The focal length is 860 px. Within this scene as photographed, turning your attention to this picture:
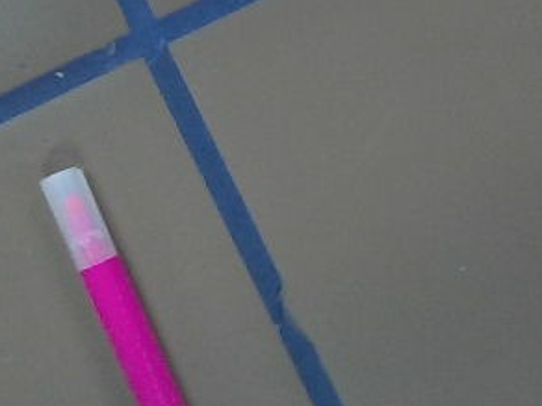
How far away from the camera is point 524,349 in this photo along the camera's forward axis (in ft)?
1.077

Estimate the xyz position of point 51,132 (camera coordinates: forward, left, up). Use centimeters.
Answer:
(31.4, 8.1, 2.6)

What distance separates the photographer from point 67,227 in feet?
1.004

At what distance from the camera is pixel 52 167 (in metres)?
0.314

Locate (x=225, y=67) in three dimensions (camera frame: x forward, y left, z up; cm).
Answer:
(31.8, 1.7, 5.0)

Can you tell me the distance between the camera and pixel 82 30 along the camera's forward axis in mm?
314

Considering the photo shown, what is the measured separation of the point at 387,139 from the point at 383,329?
70 millimetres

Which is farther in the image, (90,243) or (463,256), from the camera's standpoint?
(463,256)

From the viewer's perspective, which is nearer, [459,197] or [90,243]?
[90,243]

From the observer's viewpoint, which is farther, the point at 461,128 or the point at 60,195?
the point at 461,128

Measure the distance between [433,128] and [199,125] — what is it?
87 millimetres

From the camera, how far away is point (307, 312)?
1.058ft

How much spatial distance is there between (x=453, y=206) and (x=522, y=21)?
0.244 ft

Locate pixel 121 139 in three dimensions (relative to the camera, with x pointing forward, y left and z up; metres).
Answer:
(0.316, 0.055, 0.023)

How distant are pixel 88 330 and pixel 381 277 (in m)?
0.110

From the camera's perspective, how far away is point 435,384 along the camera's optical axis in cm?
32.6

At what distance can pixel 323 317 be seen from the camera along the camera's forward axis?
323 mm

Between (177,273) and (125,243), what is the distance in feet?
0.072

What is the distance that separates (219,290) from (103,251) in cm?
4.6

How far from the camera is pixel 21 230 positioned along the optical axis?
0.314 m

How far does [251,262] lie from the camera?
0.320m
